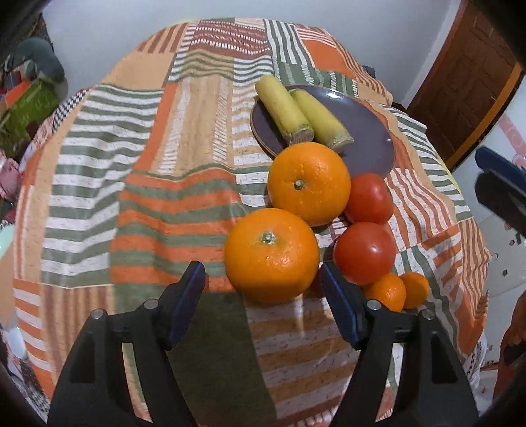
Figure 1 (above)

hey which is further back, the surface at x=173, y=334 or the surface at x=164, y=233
the surface at x=164, y=233
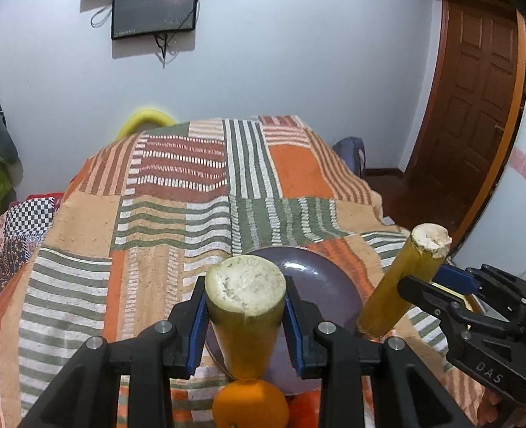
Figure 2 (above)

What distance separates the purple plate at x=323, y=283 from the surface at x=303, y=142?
412 mm
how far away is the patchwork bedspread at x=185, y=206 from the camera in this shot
388 mm
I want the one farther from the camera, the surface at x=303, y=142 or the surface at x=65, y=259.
the surface at x=303, y=142
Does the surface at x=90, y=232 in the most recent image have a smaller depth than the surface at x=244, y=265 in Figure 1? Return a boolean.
false
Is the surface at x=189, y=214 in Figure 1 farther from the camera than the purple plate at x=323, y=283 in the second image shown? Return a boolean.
false
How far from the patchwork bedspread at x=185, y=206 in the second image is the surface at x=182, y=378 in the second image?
349 mm
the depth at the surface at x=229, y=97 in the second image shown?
1160 mm
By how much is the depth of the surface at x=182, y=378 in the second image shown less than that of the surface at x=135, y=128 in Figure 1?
149 mm
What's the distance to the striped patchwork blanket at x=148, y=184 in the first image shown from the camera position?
170 mm
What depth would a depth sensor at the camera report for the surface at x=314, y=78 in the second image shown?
1241 mm
